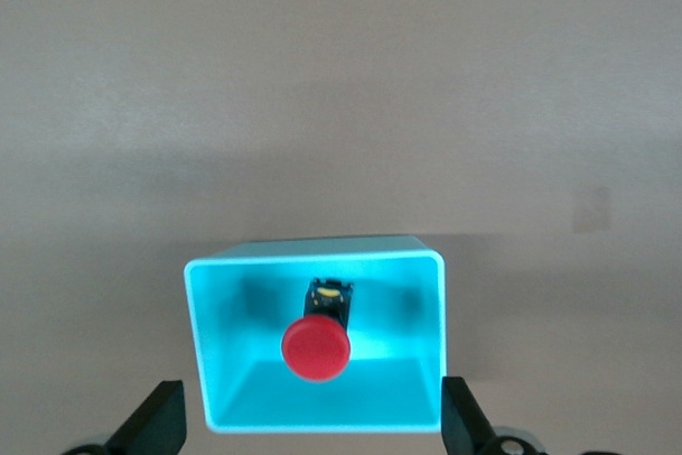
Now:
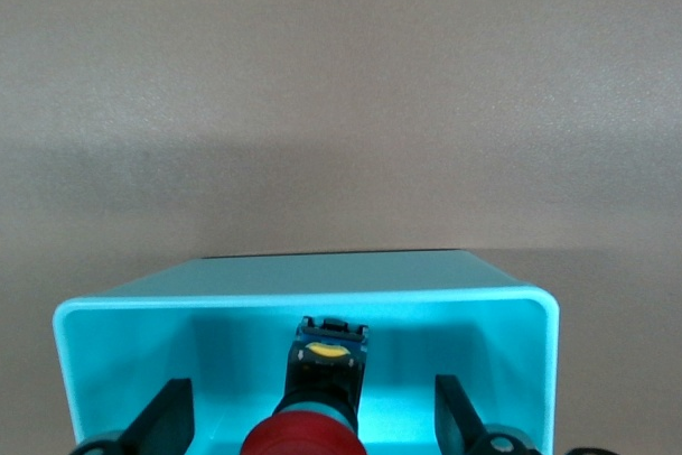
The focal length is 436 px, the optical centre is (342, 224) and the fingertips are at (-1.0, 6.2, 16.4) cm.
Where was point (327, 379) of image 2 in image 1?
[327, 308]
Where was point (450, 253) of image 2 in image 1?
[400, 237]
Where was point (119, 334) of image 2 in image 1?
[211, 285]
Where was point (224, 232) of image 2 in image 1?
[262, 223]
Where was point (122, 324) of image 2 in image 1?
[213, 279]
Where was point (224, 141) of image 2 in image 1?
[258, 151]
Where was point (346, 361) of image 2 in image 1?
[339, 298]
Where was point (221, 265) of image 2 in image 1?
[263, 244]
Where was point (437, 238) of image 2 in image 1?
[392, 227]
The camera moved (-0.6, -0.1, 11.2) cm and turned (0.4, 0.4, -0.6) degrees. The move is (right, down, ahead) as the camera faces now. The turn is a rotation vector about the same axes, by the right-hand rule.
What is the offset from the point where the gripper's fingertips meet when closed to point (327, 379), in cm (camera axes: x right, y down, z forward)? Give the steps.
Same point in image 1: (327, 308)
Lens distortion: small
Corrected for the turn = (327, 308) rotated by (-0.4, -0.4, 0.6) degrees = (323, 311)
Parallax in y = 311 - 379 = -68 px
Pixels from centre = 311 - 224 = 87 px
Depth = (focal length * move down - pixels from centre * move ahead) / parallax = (436 * (-0.1) - 87 * 11.2) / (-68) = (-43.6 - 974.4) / (-68) = -1018 / (-68) = 15.0 cm
Right of the camera = (x - centre x) * depth / focal length = (327 - 342) * 15.0 / 436 = -0.5 cm
Down from the camera = (y - centre y) * depth / focal length = (379 - 224) * 15.0 / 436 = 5.3 cm
Offset = (right, down, depth) - fingertips = (-0.5, 5.3, 15.0) - (-1.0, 6.2, 16.4) = (0.5, -0.9, -1.4) cm
Would the fingertips close on that exact spot? yes
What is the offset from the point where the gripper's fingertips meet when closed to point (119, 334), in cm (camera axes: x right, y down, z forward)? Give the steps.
Same point in image 1: (211, 285)
Lens distortion: small
Corrected for the turn = (211, 285) rotated by (-0.4, -0.4, 0.6) degrees = (207, 287)
Parallax in x = 207 - 119 = 88 px
Pixels from centre = 207 - 342 = -135 px
Depth = (focal length * move right - pixels from centre * move ahead) / parallax = (436 * (-0.6) - (-135) * 11.2) / 88 = (-261.6 - (-1512)) / 88 = 1250.4 / 88 = 14.2 cm
Right of the camera = (x - centre x) * depth / focal length = (119 - 342) * 14.2 / 436 = -7.3 cm
Down from the camera = (y - centre y) * depth / focal length = (334 - 224) * 14.2 / 436 = 3.6 cm
Offset = (right, down, depth) - fingertips = (-7.3, 3.6, 14.2) - (-1.0, 6.2, 16.4) = (-6.3, -2.6, -2.2) cm
Would the fingertips close on that exact spot? no
